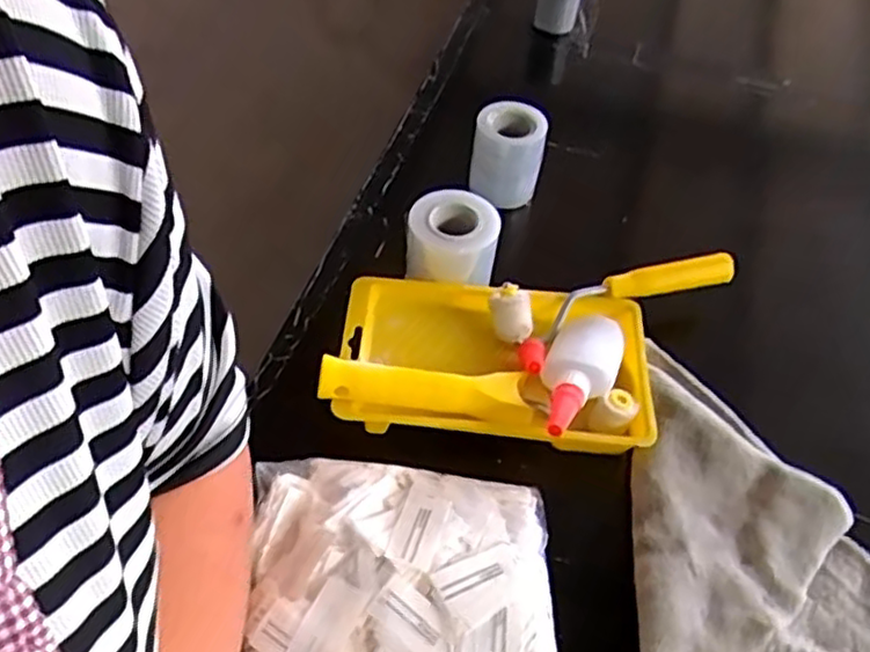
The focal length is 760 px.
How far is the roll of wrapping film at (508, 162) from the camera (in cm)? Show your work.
Opposite edges: (516, 100), (497, 208)
True size ≈ 8.9 cm
Apparent size = √((516 - 497)² + (208 - 100)²) = 110 px
Depth = focal length × true size / apparent size = 760 × 8.9 / 110 = 61.5 cm
